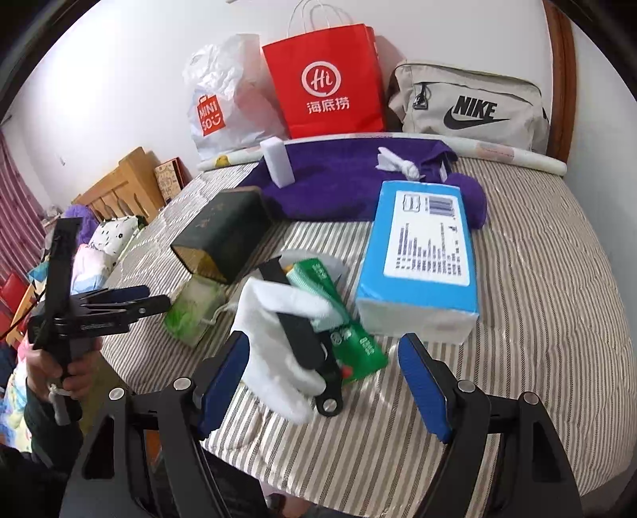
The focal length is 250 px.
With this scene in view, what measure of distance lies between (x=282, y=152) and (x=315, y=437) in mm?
376

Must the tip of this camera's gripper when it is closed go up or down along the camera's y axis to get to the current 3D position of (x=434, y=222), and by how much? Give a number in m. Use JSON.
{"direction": "up", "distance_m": 0.078}

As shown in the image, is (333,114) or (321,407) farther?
(333,114)

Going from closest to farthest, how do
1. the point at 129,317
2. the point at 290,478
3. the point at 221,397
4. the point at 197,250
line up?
the point at 221,397
the point at 290,478
the point at 129,317
the point at 197,250

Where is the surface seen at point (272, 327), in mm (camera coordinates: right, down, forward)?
(-38, 42, 174)

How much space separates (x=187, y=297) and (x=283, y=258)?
124 millimetres

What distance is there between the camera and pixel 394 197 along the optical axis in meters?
0.229

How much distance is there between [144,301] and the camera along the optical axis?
0.193m

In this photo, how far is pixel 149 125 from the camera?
66.7 centimetres

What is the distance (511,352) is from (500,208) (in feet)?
0.707

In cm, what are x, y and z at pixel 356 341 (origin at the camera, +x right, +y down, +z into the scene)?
(2.7, 5.8, 19.6)

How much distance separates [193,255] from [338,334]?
189 mm

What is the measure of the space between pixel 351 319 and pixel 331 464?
124 mm

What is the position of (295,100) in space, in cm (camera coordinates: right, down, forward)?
(-6.4, -38.5, 45.6)

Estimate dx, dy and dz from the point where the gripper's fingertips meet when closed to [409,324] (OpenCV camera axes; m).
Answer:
(0.062, 0.003, 0.043)

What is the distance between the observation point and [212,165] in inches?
21.76

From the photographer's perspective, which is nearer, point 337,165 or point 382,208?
point 382,208

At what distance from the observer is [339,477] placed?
0.134 metres

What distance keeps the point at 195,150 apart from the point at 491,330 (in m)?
0.981

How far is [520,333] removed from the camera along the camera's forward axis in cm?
16.8

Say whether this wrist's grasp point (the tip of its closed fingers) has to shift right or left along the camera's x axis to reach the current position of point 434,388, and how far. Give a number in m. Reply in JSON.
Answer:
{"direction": "right", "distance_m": 0.038}

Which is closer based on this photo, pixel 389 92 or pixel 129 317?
pixel 129 317

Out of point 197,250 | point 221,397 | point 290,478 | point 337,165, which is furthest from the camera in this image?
point 337,165

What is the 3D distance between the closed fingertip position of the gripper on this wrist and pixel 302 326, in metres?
0.051

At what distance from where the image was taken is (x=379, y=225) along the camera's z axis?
0.207m

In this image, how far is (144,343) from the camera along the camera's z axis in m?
0.248

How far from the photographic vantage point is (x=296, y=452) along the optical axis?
15.3cm
